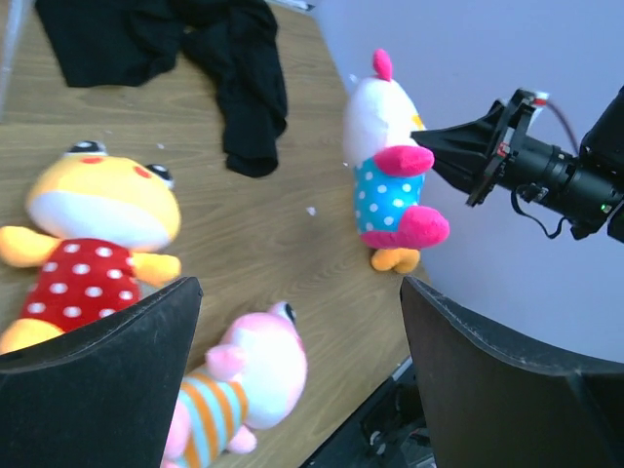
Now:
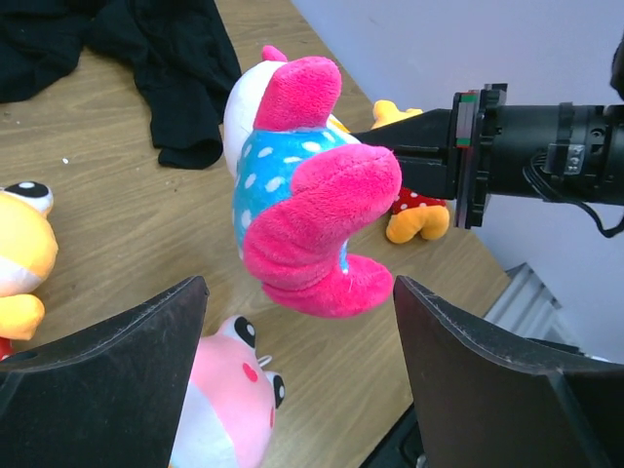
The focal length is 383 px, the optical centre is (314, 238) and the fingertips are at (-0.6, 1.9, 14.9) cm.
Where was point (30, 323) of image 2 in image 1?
[175, 273]
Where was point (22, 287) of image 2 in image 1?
[162, 246]
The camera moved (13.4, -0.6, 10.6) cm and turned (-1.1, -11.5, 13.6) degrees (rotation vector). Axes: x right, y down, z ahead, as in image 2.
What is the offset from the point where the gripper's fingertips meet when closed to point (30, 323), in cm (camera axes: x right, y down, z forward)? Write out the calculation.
In image 1: (175, 273)
Lens distortion: small
With the camera's turn undone = (175, 273) rotated by (1.1, 11.5, -13.6) degrees = (267, 285)
Shift in x = 267 - 30 = 237 px
Pixels from centre = 267 - 314 = -47 px
Depth = (focal length × move right - pixels from centre × move ahead) / shift = (383 × 13.4 - (-47) × 10.6) / 237 = (5132.2 - (-498.2)) / 237 = 5630.4 / 237 = 23.8 cm
Right of the camera ≈ -17.9 cm
Down from the camera ≈ 5.3 cm
From the fingertips = (right, down, depth) - fingertips = (-17.9, 5.3, 23.8) - (-0.6, 1.9, 14.9) = (-17.3, 3.4, 8.9) cm
Would closing now pinch that exact spot? no
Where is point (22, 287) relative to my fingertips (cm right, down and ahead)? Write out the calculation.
In image 1: (162, 246)
Lens distortion: small
With the camera's turn undone = (162, 246) rotated by (1.1, 11.5, -13.6) degrees = (250, 263)
Shift in x = 250 - 22 = 228 px
Pixels from centre = 250 - 314 = -64 px
Depth = (focal length × move right - pixels from centre × move ahead) / shift = (383 × 13.4 - (-64) × 10.6) / 228 = (5132.2 - (-678.4)) / 228 = 5810.6 / 228 = 25.5 cm
Right of the camera ≈ -19.7 cm
Down from the camera ≈ 3.3 cm
From the fingertips = (right, down, depth) - fingertips = (-19.7, 3.3, 25.5) - (-0.6, 1.9, 14.9) = (-19.1, 1.4, 10.6) cm
Would closing now pinch that exact spot? no
